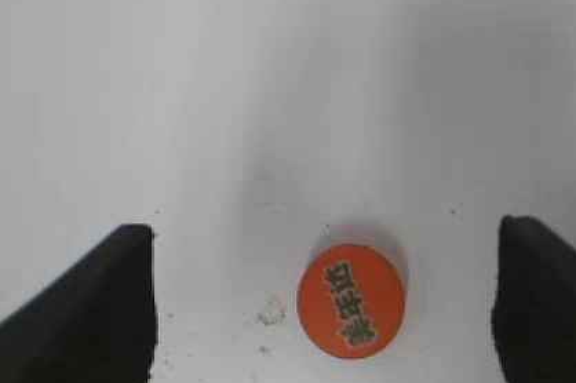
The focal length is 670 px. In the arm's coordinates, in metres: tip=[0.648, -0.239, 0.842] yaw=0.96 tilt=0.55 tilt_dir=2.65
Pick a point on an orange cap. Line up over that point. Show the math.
Orange cap: pixel (350, 296)
Spot straight below the gripper: (338, 257)
Offset right in the image ≈ 0.002 m
Offset up in the image ≈ -0.010 m
Image right, in the arm's axes = (cos(yaw), sin(yaw)) = (cos(0.96), sin(0.96)) = (0.574, 0.819)
Image up, in the arm's axes = (-sin(yaw), cos(yaw)) = (-0.819, 0.574)
Move = offset right × image right + offset up × image up = 0.002 × (0.574, 0.819) + (-0.010) × (-0.819, 0.574) = (0.009, -0.004) m
New position = tip + move = (0.648, -0.239) + (0.009, -0.004) = (0.657, -0.243) m
Distance to move = √(0.009² + (-0.004)²) = 0.010 m
Lined up before the move (within 0.02 m)? 0.010 < 0.02, so yes
